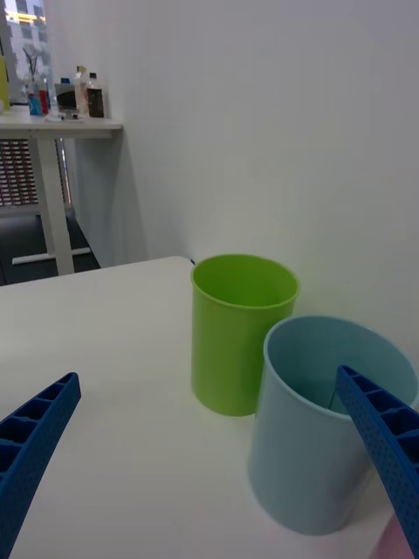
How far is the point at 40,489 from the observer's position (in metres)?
0.444

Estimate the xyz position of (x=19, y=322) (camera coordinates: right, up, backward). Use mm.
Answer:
(-403, -88, -737)

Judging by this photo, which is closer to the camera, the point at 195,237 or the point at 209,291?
the point at 209,291

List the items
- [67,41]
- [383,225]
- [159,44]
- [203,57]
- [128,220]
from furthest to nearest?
1. [67,41]
2. [128,220]
3. [159,44]
4. [203,57]
5. [383,225]

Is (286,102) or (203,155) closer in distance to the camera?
(286,102)

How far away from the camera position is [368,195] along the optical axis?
1.589ft

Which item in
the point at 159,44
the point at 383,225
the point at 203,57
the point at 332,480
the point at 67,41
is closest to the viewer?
the point at 332,480

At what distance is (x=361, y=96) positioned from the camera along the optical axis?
0.465m

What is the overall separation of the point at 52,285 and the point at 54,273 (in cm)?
184.5

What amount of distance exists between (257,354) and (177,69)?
808 millimetres

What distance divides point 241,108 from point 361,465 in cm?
65.9

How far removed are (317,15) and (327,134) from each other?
17.2 cm

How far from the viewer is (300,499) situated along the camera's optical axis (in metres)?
0.385

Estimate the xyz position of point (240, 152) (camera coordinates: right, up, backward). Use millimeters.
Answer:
(74, 279, -737)

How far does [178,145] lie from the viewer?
0.995 meters

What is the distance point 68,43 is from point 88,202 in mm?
992

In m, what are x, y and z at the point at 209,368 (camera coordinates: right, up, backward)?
(0.006, -0.133, -0.532)

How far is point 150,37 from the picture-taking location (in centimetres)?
102.7

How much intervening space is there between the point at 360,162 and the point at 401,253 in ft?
0.468

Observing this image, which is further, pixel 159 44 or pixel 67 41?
pixel 67 41

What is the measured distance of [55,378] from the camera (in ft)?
1.996

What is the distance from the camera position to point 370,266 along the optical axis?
1.648 feet

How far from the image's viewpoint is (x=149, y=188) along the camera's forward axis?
1.286 meters
